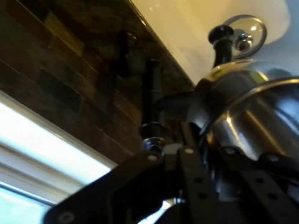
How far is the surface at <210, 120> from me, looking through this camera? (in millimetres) 154 mm
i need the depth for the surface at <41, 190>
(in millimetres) 535 mm
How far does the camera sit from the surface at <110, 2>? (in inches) 20.5 in
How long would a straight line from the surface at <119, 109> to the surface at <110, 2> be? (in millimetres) 228 mm
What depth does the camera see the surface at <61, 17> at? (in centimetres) 53.8 cm
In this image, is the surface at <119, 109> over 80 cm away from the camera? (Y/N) N
